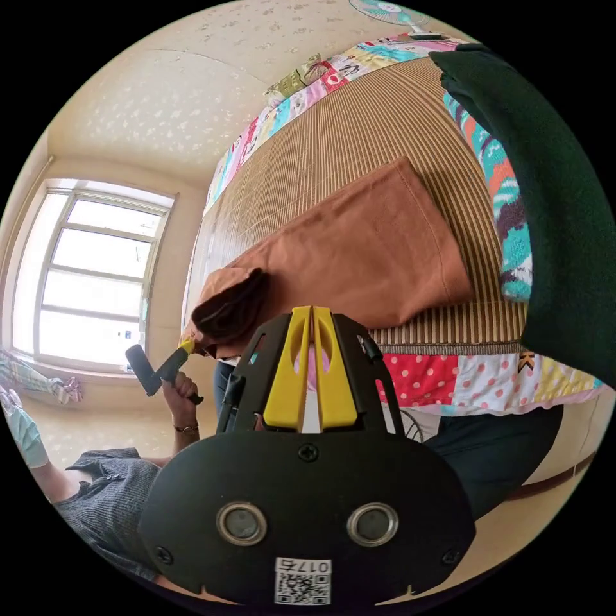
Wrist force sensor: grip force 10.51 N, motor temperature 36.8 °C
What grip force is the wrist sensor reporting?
The wrist sensor reports a grip force of 10.51 N.
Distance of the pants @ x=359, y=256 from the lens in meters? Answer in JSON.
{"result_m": 0.231}
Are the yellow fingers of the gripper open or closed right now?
Closed
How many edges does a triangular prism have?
Nine edges
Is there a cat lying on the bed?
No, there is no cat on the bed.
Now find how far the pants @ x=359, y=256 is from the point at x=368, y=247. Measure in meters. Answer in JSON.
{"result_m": 0.018}
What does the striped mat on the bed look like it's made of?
Bamboo or a similar material
